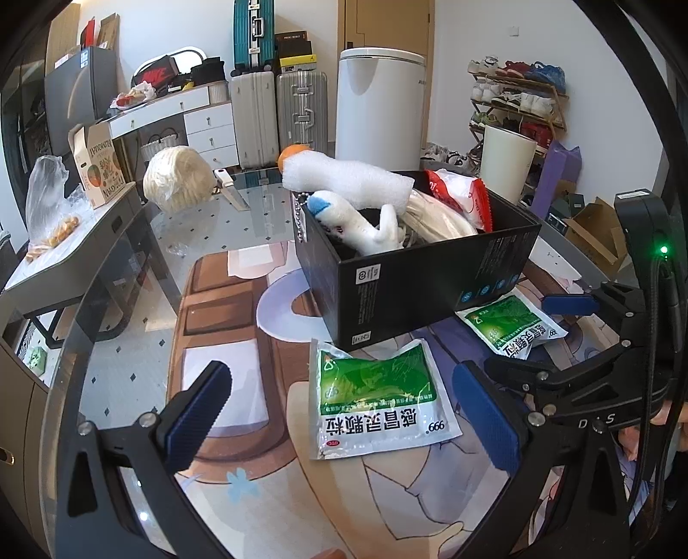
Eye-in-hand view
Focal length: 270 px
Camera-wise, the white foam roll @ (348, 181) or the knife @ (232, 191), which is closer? the white foam roll
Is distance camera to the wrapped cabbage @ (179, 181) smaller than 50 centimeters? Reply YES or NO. YES
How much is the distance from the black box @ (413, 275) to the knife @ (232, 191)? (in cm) roughly 35.2 centimeters
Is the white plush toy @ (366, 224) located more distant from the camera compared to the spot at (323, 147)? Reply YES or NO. NO
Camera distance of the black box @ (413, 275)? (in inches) roughly 5.6 inches
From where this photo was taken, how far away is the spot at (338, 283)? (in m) roughly 0.126 meters
